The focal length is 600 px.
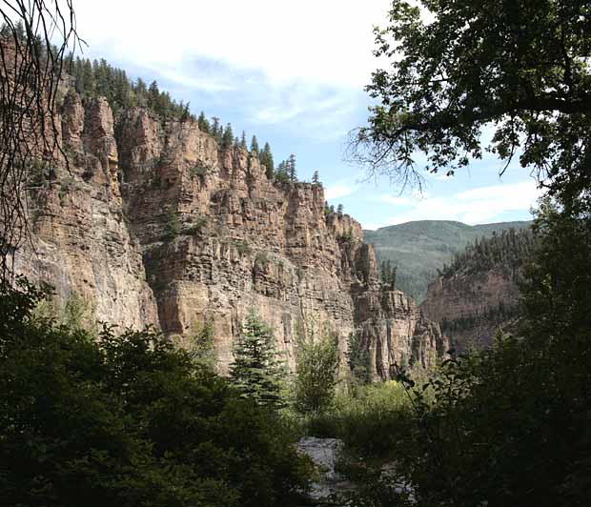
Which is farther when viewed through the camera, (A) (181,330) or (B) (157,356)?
(A) (181,330)

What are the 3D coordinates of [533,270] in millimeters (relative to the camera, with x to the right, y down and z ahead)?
(11144, 782, 28203)

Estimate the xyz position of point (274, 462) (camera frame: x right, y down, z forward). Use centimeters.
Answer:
(-37, 358, 1030)

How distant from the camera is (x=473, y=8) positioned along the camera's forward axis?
10438mm

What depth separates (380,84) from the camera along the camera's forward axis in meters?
12.4

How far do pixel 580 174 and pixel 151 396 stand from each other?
865 centimetres

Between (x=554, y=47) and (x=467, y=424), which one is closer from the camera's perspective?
(x=467, y=424)

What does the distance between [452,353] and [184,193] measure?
2871 inches

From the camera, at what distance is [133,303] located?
60.5 meters

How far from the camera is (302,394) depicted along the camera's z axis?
43.0 m

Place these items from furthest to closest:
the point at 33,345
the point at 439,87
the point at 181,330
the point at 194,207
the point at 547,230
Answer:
1. the point at 194,207
2. the point at 181,330
3. the point at 547,230
4. the point at 439,87
5. the point at 33,345

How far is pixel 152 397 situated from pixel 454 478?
5.42m

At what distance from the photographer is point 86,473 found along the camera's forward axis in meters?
7.23

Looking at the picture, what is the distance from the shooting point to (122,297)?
58281 mm

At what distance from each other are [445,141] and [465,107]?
171cm

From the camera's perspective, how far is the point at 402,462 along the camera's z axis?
815 centimetres

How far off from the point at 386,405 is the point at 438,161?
22181mm

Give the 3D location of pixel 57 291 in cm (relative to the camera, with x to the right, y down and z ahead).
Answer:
(-1879, 298, 4756)

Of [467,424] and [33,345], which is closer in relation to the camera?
[467,424]

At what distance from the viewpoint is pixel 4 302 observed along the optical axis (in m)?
10.1

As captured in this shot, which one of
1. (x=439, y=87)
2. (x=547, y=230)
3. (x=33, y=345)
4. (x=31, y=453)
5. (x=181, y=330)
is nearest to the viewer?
(x=31, y=453)

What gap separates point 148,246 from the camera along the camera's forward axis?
74.3 meters

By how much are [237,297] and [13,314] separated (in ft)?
212
